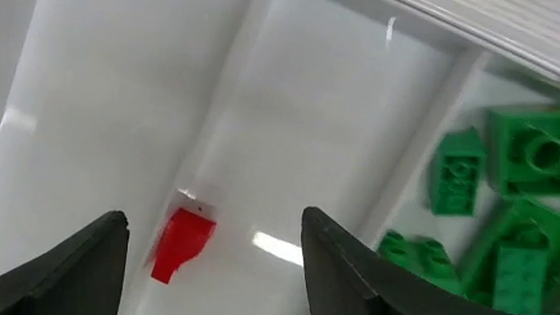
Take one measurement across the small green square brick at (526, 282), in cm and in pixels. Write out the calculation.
Real span ≈ 1.7 cm
Edge pixels: (496, 279), (544, 285)
Span in the image = √((544 − 496)² + (285 − 279)²) = 48 px
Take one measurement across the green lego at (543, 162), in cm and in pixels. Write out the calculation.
Real span ≈ 3.2 cm
Edge pixels: (543, 109), (544, 195)
Span in the image = √((544 − 543)² + (195 − 109)²) = 86 px
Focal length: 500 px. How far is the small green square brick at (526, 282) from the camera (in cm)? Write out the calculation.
Depth = focal length × real span ÷ span in the image = 500 × 1.7 ÷ 48 = 17.7 cm
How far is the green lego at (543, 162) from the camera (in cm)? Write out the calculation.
Depth = focal length × real span ÷ span in the image = 500 × 3.2 ÷ 86 = 18.6 cm
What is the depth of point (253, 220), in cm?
23.1
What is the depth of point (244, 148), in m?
0.224
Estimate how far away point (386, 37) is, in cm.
20.1
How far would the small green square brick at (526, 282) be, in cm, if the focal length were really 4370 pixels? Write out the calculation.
Depth = focal length × real span ÷ span in the image = 4370 × 1.7 ÷ 48 = 154.8 cm
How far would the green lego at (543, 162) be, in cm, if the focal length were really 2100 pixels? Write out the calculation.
Depth = focal length × real span ÷ span in the image = 2100 × 3.2 ÷ 86 = 78.1 cm
